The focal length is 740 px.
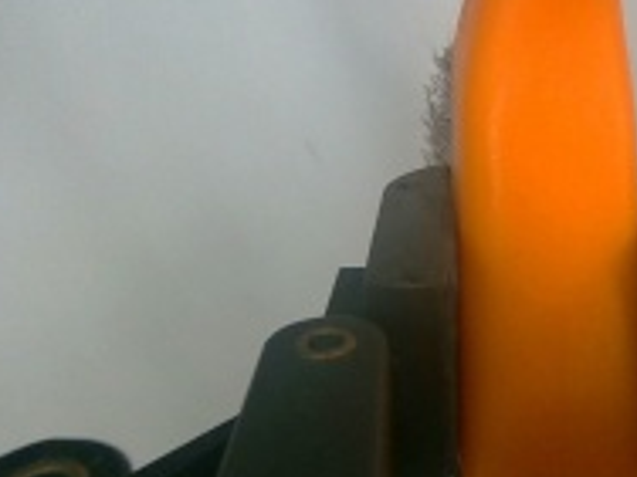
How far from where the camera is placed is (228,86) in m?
0.22

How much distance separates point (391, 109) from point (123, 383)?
4.11 inches

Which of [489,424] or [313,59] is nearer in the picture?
[489,424]

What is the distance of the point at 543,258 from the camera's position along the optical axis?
0.229 feet

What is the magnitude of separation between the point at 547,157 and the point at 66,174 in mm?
187

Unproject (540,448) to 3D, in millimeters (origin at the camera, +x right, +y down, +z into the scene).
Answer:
(24, 23, 77)

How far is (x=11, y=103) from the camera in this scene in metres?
0.24

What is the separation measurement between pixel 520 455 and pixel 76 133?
0.19 m

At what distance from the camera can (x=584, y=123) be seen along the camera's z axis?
6.7cm

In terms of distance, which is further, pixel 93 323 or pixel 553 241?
pixel 93 323

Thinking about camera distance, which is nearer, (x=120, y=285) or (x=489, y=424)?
(x=489, y=424)

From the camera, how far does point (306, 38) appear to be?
219mm

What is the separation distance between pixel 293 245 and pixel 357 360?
139mm

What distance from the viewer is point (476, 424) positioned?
3.17 inches

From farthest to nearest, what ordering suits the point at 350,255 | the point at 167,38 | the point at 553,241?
the point at 167,38 → the point at 350,255 → the point at 553,241

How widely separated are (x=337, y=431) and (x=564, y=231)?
0.094 ft

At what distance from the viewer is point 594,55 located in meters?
0.07

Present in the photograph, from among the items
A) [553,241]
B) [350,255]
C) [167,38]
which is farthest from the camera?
[167,38]

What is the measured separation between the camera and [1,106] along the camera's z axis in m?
0.24

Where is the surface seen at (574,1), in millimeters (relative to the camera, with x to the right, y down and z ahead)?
(24, -22, 65)

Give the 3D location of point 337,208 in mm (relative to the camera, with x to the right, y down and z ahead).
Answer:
(6, -8, 208)

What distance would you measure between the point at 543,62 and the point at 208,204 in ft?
0.52

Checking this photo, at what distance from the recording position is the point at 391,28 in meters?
0.21
